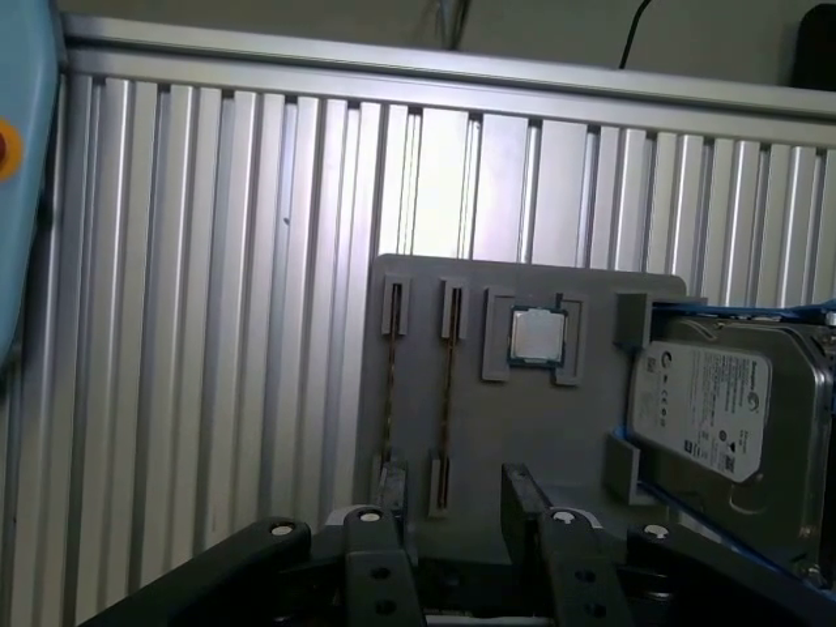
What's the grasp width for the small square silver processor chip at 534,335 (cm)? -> about 3.4 centimetres
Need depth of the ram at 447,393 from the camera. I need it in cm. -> about 32.7 centimetres
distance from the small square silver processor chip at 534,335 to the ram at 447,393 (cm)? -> about 6.6 centimetres
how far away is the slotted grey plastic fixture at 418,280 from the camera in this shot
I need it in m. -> about 0.327 metres
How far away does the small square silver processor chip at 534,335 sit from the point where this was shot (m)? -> about 0.322 metres
